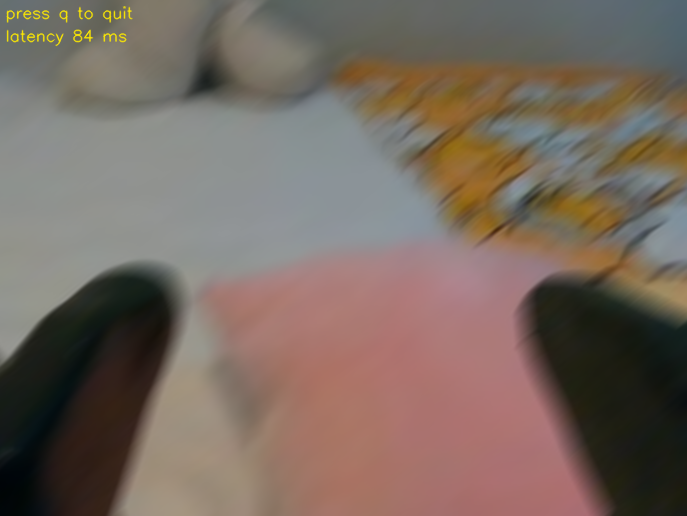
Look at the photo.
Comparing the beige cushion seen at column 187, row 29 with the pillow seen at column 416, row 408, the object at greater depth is the beige cushion.
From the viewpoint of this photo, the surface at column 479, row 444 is 0.23 m away.
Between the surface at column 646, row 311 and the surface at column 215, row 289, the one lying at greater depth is the surface at column 215, row 289.
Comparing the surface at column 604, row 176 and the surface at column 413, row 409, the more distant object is the surface at column 604, row 176.
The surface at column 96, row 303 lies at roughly 0.08 m from the camera.
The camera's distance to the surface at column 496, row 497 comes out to 0.21 m.
